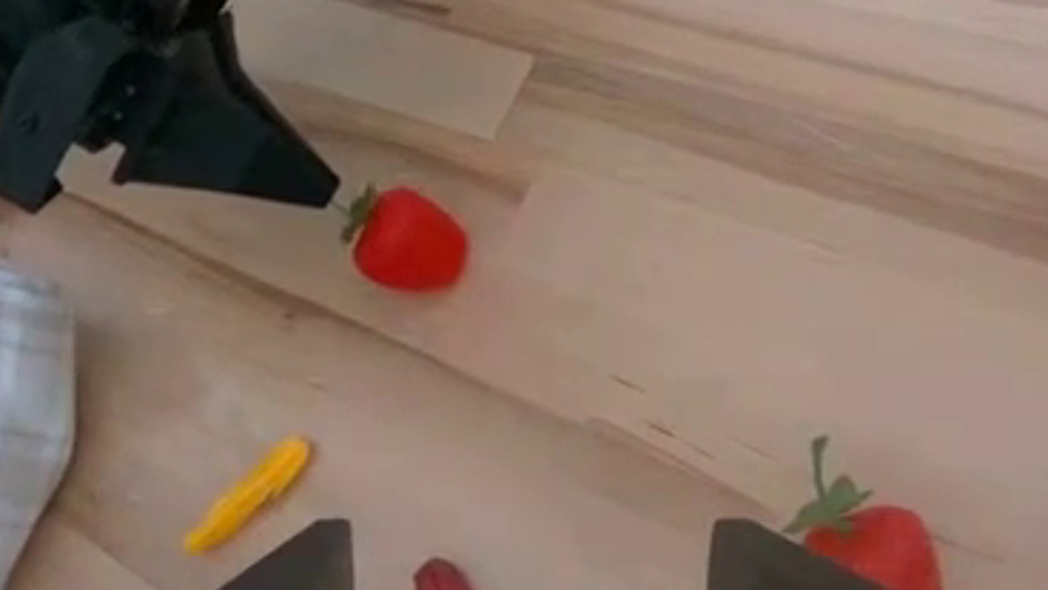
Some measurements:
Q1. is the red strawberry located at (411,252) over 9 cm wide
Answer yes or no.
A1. No.

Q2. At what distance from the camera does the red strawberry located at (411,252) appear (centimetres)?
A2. The red strawberry located at (411,252) sits about 35.6 cm away.

